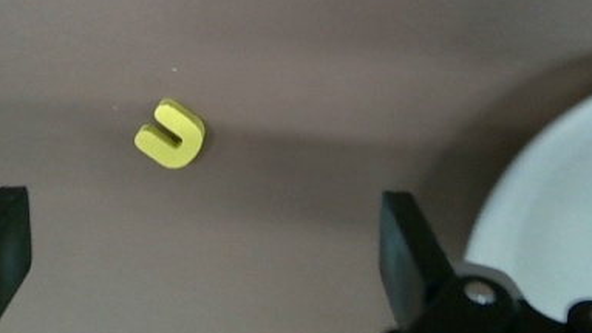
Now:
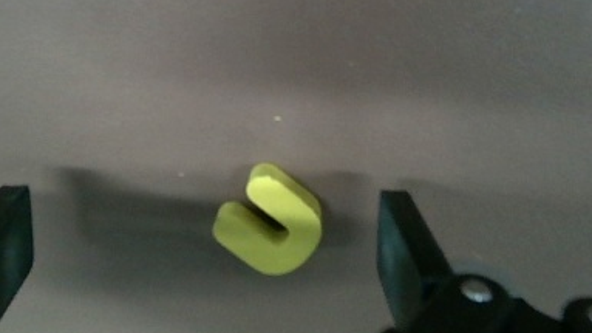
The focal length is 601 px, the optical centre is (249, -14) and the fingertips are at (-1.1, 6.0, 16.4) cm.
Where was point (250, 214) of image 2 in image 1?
[158, 130]
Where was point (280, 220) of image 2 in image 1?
[177, 133]
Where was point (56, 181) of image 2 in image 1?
[33, 117]
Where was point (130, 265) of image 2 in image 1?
[82, 167]
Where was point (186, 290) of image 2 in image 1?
[119, 181]
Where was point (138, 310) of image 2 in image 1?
[87, 196]
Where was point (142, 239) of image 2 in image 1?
[89, 149]
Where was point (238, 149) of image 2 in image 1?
[149, 89]
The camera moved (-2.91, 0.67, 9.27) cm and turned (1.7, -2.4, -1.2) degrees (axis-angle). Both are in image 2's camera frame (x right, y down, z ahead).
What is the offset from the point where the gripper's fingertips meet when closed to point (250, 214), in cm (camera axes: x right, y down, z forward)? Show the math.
Same point in image 1: (158, 130)
Lens distortion: small
With the camera's turn undone = (158, 130) rotated by (-1.7, 2.4, 1.2) degrees = (180, 146)
Disparity in x = 180 - 250 = -70 px
Pixels from centre = 180 - 249 = -69 px
Depth = (focal length · move right - pixels from centre · move ahead) / disparity = (601 · (-2.91) - (-69) · 9.27) / (-70) = (-1748.91 - (-639.63)) / (-70) = -1109.28 / (-70) = 15.8 cm
Right of the camera = (x - centre x) · depth / focal length = (250 - 249) · 15.8 / 601 = 0.0 cm
Down from the camera = (y - centre y) · depth / focal length = (214 - (-14)) · 15.8 / 601 = 6.0 cm
From the fingertips = (right, down, depth) - fingertips = (0.0, 6.0, 15.8) - (-1.1, 6.0, 16.4) = (1.1, 0.0, -0.6) cm
Between the fingers? yes
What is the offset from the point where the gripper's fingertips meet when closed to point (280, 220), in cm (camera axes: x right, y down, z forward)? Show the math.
Same point in image 1: (177, 133)
Lens distortion: small
With the camera's turn undone = (177, 133) rotated by (-1.7, 2.4, 1.2) degrees = (199, 150)
Disparity in x = 199 - 280 = -81 px
Pixels from centre = 199 - 249 = -50 px
Depth = (focal length · move right - pixels from centre · move ahead) / disparity = (601 · (-2.91) - (-50) · 9.27) / (-81) = (-1748.91 - (-463.5)) / (-81) = -1285.41 / (-81) = 15.9 cm
Right of the camera = (x - centre x) · depth / focal length = (280 - 249) · 15.9 / 601 = 0.8 cm
Down from the camera = (y - centre y) · depth / focal length = (220 - (-14)) · 15.9 / 601 = 6.2 cm
From the fingertips = (right, down, depth) - fingertips = (0.8, 6.2, 15.9) - (-1.1, 6.0, 16.4) = (1.9, 0.2, -0.5) cm
Between the fingers? yes
